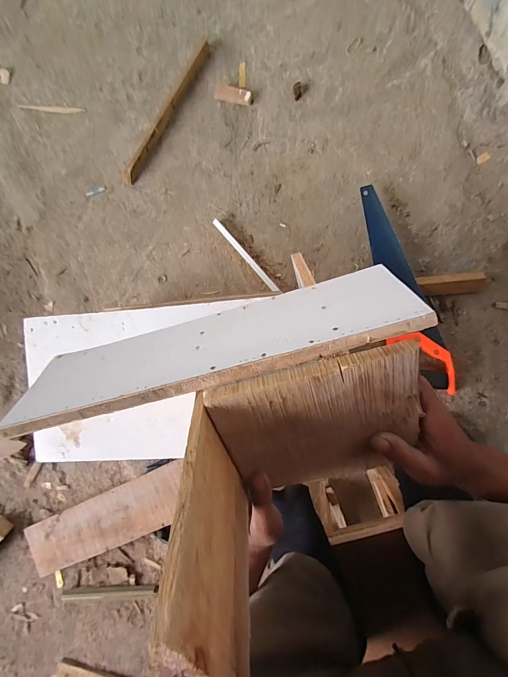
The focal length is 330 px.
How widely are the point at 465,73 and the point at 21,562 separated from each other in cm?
148.3

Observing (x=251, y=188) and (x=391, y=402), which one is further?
(x=251, y=188)

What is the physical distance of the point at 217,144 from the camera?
744 mm

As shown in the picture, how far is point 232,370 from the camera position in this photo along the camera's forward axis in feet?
0.93

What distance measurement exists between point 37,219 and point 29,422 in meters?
0.70

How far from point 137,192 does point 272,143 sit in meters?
0.33

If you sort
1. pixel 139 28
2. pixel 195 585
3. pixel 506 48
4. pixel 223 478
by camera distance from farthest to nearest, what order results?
pixel 139 28
pixel 506 48
pixel 223 478
pixel 195 585

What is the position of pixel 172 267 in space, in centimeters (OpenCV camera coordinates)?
(-18.8, -16.4, 75.5)

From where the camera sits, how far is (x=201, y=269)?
29.40 inches

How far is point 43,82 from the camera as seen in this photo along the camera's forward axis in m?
0.81

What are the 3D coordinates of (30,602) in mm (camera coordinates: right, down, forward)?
(-554, 653, 812)

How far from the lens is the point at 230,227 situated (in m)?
0.73

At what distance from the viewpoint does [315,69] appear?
70.9cm

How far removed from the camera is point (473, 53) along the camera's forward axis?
0.65m

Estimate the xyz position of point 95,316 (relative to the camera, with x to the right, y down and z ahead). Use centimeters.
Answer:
(-23.9, -3.3, 49.4)

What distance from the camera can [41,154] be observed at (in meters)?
0.81

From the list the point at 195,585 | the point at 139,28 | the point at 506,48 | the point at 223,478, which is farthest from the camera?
the point at 139,28

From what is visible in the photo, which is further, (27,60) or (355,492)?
(27,60)

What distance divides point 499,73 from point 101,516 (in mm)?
1249

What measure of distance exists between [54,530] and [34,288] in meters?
0.59

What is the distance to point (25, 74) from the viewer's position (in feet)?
2.67

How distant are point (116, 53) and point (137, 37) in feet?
0.20

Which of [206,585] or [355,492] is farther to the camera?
[355,492]
